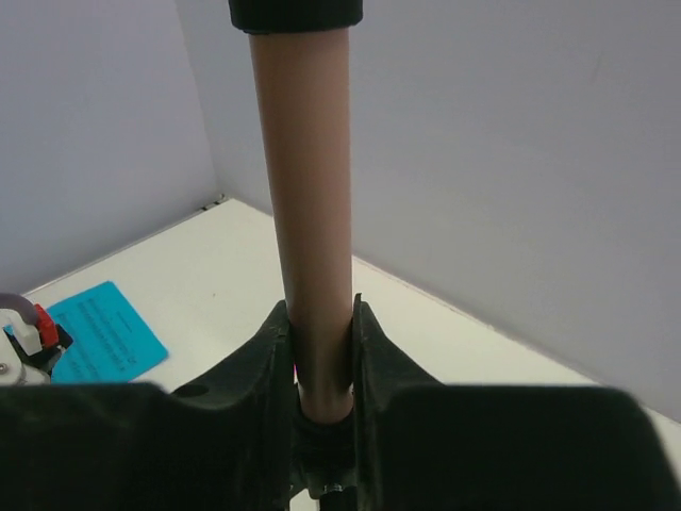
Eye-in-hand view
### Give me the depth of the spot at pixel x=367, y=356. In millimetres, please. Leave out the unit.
95

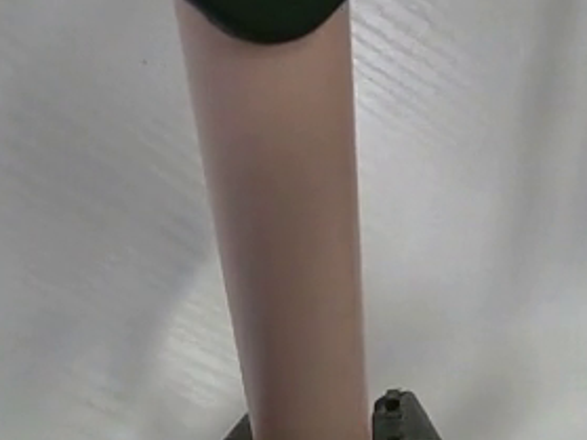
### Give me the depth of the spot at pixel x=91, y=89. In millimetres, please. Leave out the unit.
197

